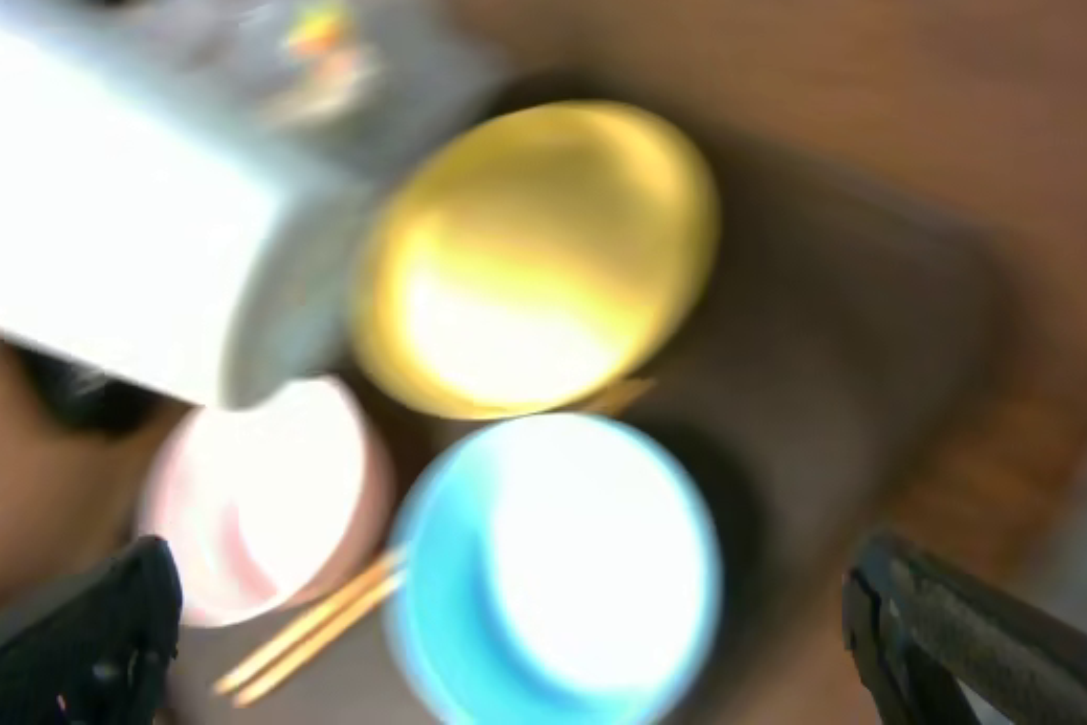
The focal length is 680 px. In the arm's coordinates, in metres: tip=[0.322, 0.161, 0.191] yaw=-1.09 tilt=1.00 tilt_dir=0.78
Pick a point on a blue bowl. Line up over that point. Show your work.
Blue bowl: pixel (560, 568)
Spot straight below the gripper: (719, 671)
Gap right in the image ≈ -0.060 m
Gap up in the image ≈ 0.040 m
Image right, in the arm's axes = (cos(yaw), sin(yaw)) = (cos(-1.09), sin(-1.09)) = (0.462, -0.887)
Image up, in the arm's axes = (-sin(yaw), cos(yaw)) = (0.887, 0.462)
Move = gap right * image right + gap up * image up = -0.060 * (0.462, -0.887) + 0.040 * (0.887, 0.462) = (0.008, 0.072) m
Target = tip + move = (0.322, 0.161) + (0.008, 0.072) = (0.330, 0.233) m
Length of the move = sqrt(0.008^2 + 0.072^2) = 0.072 m
Lined up before moving (within 0.02 m)? 0.072 >= 0.02, so no
